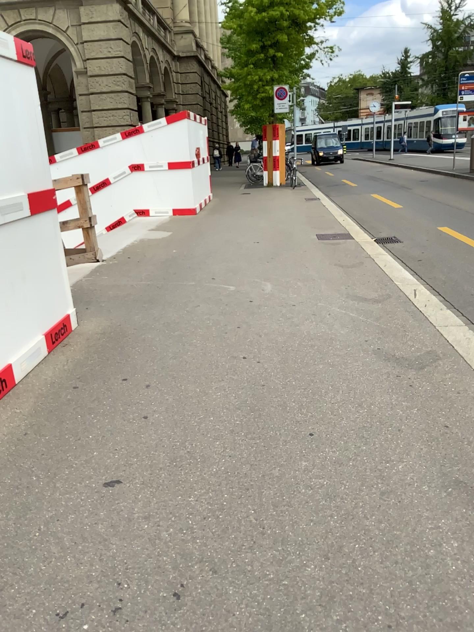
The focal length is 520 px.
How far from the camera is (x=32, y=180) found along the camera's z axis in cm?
365

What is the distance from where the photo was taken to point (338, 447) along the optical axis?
2520mm

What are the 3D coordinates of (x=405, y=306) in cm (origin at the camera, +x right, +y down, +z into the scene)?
(146, -7, 457)

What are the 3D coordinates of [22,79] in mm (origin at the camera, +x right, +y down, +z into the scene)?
(-1455, -1586, 3531)

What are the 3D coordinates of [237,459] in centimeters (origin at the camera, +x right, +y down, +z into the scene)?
(0, 68, 244)

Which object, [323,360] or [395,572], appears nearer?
[395,572]

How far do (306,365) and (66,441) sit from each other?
5.13ft

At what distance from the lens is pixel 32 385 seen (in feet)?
10.7

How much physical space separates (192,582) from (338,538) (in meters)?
0.56

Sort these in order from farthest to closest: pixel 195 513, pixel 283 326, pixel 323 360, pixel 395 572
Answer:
pixel 283 326
pixel 323 360
pixel 195 513
pixel 395 572

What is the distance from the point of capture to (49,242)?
387cm

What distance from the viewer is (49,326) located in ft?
12.6

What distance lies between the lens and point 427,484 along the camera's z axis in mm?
2230

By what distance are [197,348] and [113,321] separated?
1.00 metres

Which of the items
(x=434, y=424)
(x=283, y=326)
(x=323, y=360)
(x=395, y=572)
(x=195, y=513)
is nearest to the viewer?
(x=395, y=572)

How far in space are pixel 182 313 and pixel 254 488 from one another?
2467 millimetres

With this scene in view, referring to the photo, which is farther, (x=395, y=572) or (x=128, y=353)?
(x=128, y=353)

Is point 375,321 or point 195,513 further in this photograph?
point 375,321

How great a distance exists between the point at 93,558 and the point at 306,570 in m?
0.76

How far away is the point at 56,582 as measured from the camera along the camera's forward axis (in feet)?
5.84

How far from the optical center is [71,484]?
7.54 ft

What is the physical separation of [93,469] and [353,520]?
1169 millimetres

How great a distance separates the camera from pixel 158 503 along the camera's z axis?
2.15 metres
